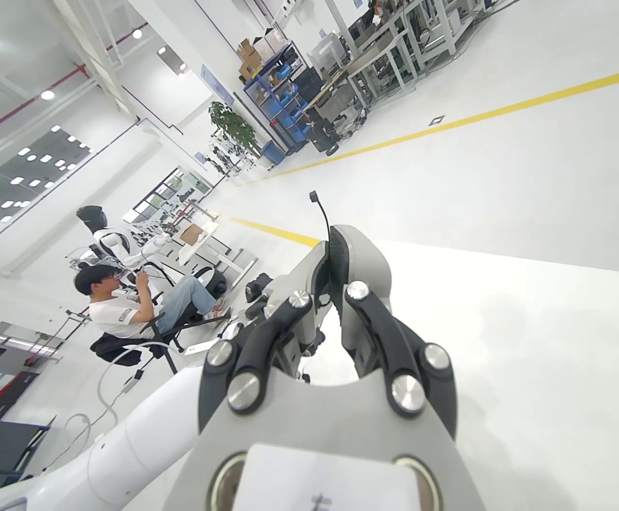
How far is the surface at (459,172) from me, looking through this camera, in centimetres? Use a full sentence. The camera is separated from the surface at (459,172) by 157.4 centimetres.
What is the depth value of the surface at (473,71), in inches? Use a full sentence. Measured from the camera, the surface at (473,71) is 91.2 inches away.
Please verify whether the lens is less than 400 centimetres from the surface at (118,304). yes
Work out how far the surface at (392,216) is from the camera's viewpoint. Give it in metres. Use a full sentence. In this image, the depth of the surface at (392,216) is roughly 1.732 metres.
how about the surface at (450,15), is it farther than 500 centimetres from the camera no
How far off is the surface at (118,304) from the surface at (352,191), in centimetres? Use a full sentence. The distance from the surface at (352,191) to the surface at (118,304) is 229.6 centimetres.
